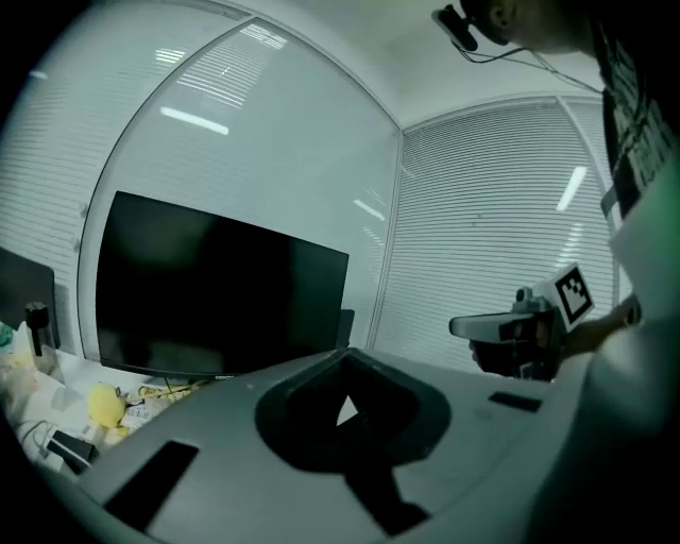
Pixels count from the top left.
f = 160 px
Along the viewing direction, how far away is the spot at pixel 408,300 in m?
0.794 metres.
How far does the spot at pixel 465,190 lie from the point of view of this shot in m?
0.682 metres.
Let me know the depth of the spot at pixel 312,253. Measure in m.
0.437 metres.
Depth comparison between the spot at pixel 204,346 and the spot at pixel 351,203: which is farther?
The spot at pixel 351,203.
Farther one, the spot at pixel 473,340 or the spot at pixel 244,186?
The spot at pixel 244,186.
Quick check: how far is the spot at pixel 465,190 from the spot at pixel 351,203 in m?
0.635 metres.
